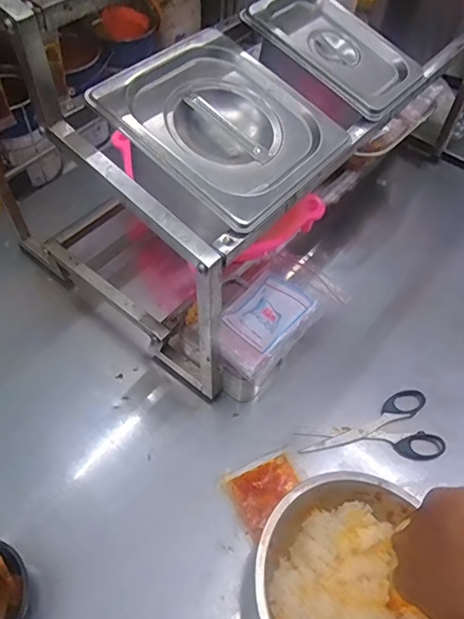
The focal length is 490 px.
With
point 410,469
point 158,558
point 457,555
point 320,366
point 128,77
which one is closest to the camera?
point 457,555

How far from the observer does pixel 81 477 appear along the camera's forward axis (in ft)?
1.636

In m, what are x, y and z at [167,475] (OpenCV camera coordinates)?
(-0.065, 0.168, 0.498)

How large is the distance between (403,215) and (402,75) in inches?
13.40

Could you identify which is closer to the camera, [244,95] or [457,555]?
[457,555]

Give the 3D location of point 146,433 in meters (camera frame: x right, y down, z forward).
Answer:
(-0.090, 0.131, 0.518)

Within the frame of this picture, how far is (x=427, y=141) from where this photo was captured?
81.1cm

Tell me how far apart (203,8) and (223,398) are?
2205 millimetres

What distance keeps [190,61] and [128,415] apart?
0.361 metres

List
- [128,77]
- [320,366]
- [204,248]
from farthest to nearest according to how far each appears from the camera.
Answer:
[320,366]
[128,77]
[204,248]

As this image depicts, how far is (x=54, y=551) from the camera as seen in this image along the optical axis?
1.529 feet

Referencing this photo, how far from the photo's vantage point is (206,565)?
0.457 m

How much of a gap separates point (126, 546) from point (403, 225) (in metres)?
0.638

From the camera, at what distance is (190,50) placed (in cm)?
45.1

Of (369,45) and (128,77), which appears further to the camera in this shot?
(369,45)

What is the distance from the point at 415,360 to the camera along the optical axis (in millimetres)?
582

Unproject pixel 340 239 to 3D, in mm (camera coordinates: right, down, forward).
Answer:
(182, -118, 828)

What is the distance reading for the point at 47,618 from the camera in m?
0.435

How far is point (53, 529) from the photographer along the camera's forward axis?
18.80 inches

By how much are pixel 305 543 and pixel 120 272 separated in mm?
396

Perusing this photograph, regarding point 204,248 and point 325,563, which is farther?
point 325,563

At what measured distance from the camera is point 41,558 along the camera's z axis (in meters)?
0.464

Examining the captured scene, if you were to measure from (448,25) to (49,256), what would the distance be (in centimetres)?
72.0
